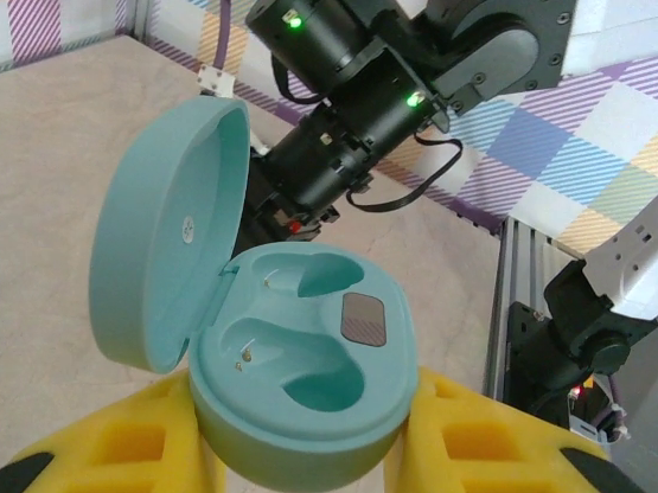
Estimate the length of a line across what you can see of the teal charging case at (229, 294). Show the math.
Physical size ≈ 5.8 cm
Opposite edges: (119, 166), (375, 463)
Apparent size = √((375 − 119)² + (463 − 166)²) = 392 px
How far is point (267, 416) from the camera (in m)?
0.064
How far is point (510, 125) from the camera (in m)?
0.703
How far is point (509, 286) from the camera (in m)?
0.633
